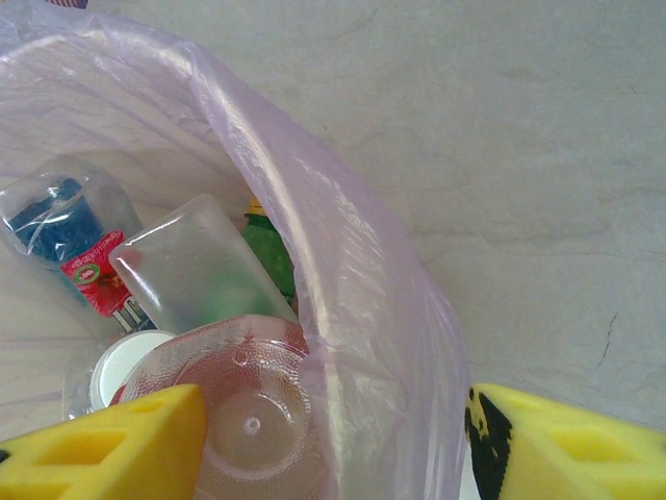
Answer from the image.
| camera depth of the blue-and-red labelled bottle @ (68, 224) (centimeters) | 21 |
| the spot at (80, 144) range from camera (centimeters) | 21 |
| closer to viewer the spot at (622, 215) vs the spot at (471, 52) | spot at (622, 215) |
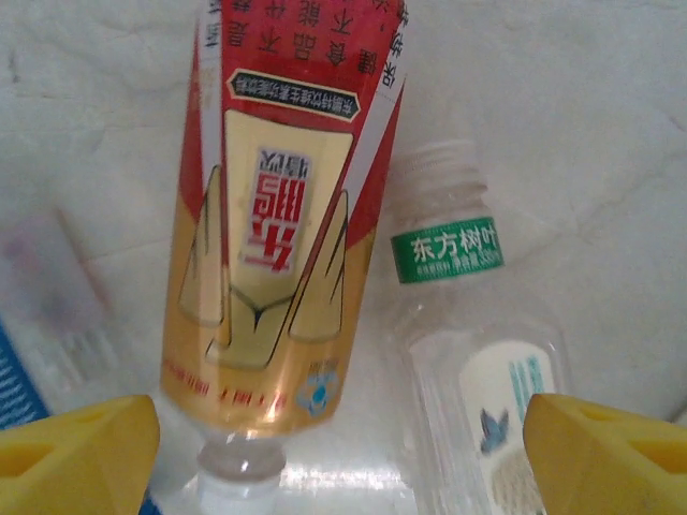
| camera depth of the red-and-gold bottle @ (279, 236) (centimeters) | 12 |
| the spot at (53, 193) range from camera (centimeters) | 18 |
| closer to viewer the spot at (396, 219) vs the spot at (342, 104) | spot at (342, 104) |
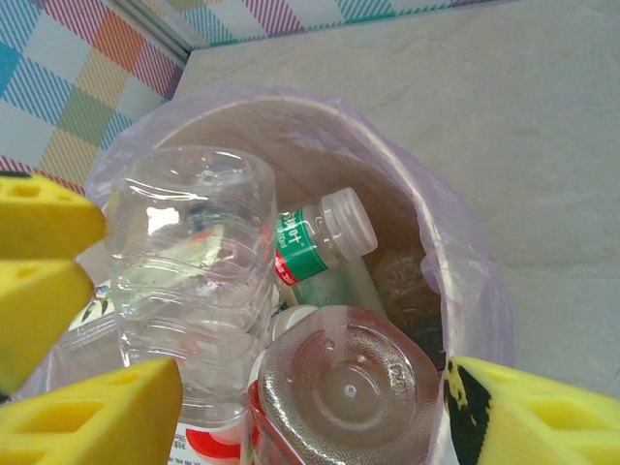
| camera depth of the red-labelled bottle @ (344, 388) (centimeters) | 14 |
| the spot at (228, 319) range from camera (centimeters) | 15 |
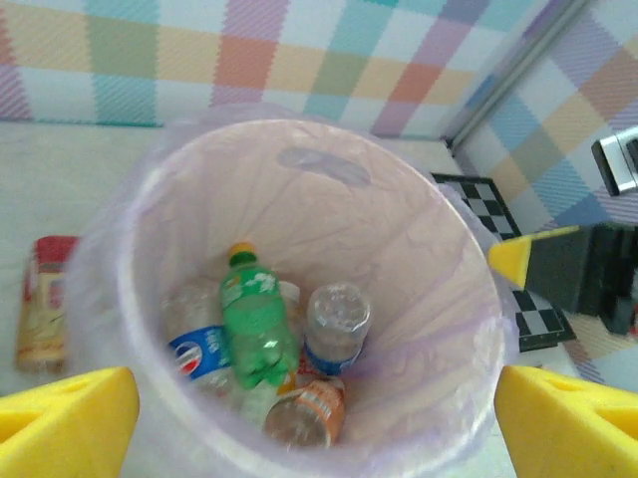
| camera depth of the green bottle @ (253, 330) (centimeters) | 34 |
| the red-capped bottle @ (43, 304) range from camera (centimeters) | 39 |
